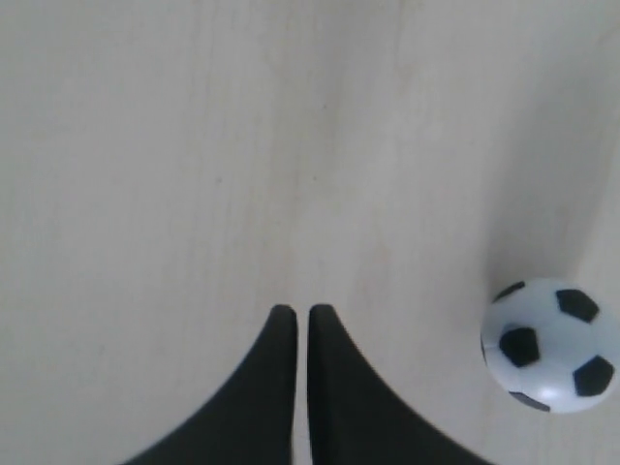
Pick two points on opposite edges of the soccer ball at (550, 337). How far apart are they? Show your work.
Real size ≈ 3.3 cm
Opposite edges: (550, 279), (550, 412)
Size in the image = 412 - 279 = 133 px
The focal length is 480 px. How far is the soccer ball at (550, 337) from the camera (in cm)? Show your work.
Depth = focal length * real size / size in the image = 480 * 3.3 / 133 = 11.9 cm
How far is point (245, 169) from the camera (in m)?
0.135
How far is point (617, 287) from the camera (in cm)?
15.1
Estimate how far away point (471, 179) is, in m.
0.141
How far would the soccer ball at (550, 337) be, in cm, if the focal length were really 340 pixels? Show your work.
Depth = focal length * real size / size in the image = 340 * 3.3 / 133 = 8.4 cm
